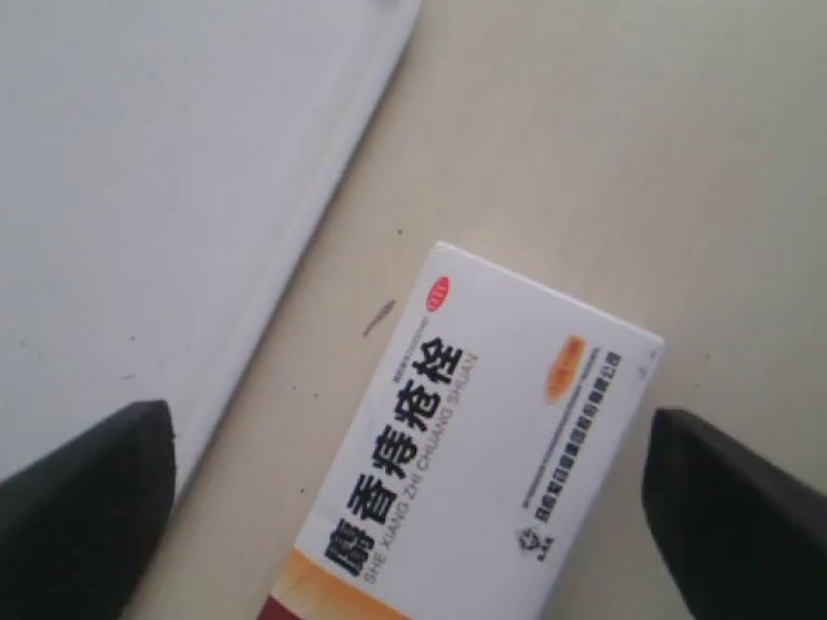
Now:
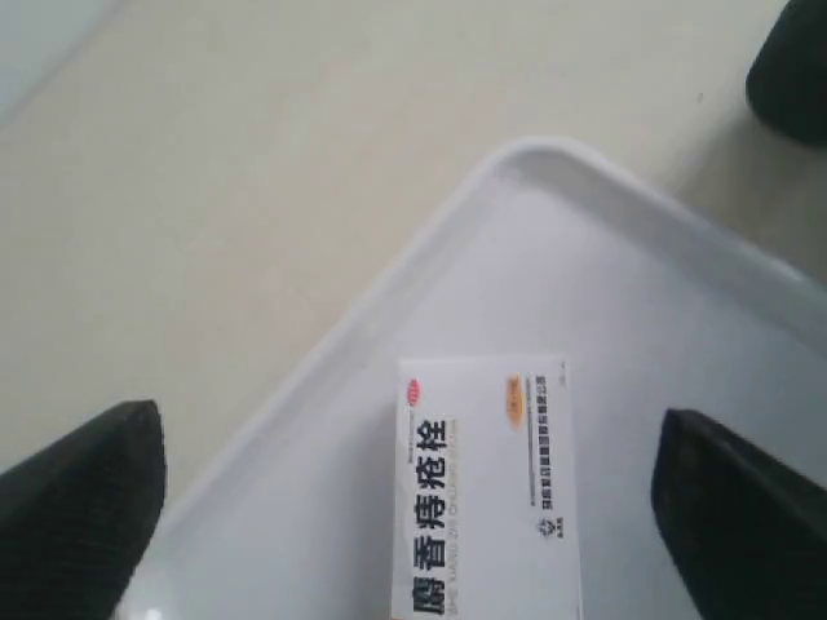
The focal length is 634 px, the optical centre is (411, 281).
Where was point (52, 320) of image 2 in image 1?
out of view
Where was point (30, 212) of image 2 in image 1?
out of view
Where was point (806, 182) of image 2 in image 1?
out of view
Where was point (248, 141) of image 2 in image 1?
out of view
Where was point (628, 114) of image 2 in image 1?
out of view
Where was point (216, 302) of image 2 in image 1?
out of view
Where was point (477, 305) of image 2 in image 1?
out of view
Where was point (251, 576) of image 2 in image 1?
out of view
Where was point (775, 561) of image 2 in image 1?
on the gripper
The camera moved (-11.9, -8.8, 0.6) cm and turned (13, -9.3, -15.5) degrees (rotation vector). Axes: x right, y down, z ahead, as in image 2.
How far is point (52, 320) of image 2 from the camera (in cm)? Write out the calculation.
Same point in image 1: out of view, so can't triangulate
Depth by eye ≈ 31.5 cm
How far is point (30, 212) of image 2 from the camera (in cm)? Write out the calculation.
Same point in image 1: out of view, so can't triangulate
Depth by eye ≈ 34.6 cm
